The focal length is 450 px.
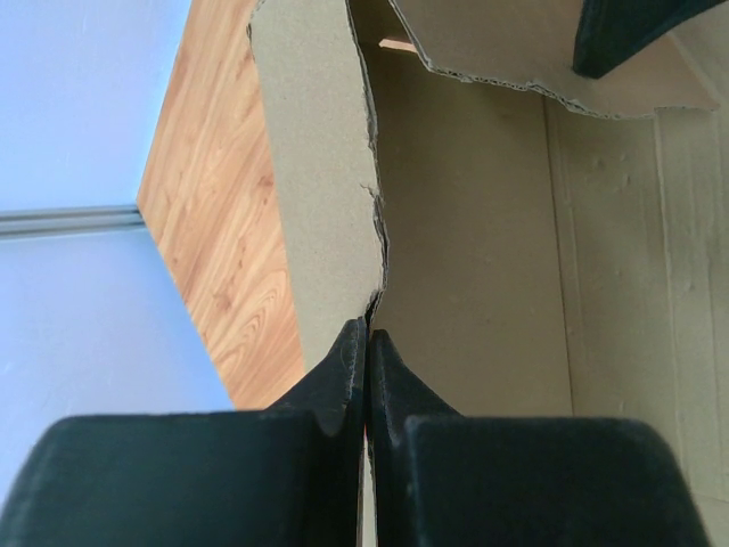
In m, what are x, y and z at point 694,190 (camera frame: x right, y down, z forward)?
(0.166, -0.045, 0.226)

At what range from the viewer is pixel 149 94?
60.5cm

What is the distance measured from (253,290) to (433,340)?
1.195ft

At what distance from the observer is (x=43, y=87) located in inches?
20.75

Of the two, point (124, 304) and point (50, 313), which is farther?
point (124, 304)

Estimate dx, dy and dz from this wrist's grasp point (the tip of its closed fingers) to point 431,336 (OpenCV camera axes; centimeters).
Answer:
(2.8, 0.9, 5.5)

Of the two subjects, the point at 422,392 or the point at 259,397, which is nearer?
the point at 422,392

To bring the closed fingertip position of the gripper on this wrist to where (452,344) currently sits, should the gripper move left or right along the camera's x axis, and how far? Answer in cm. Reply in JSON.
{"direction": "right", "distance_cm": 3.9}

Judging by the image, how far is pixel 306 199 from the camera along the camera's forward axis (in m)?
0.158

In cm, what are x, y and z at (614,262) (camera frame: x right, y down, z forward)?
(14.1, -0.9, 25.7)

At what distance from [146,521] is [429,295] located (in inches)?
7.17

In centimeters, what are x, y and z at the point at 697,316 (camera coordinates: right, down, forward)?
(17.3, 2.0, 23.3)

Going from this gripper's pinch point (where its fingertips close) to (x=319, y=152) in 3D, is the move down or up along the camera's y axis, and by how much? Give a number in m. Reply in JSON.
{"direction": "up", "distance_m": 0.060}

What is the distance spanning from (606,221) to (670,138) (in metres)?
0.052

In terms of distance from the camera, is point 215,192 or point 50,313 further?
point 50,313

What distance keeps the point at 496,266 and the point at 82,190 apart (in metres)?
0.688

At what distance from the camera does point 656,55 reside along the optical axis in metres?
0.200

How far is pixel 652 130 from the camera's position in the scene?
233mm

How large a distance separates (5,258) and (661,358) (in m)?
0.781

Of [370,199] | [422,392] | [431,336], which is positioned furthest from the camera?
[431,336]

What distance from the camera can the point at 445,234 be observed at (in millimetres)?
215

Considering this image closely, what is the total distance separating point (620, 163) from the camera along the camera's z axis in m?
0.246

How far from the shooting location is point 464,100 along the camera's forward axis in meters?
0.225

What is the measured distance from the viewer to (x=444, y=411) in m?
0.081

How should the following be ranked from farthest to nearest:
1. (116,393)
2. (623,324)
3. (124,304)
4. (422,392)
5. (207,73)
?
(124,304), (116,393), (207,73), (623,324), (422,392)

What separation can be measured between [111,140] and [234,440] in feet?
2.400

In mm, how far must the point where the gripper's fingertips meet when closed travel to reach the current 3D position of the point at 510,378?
119
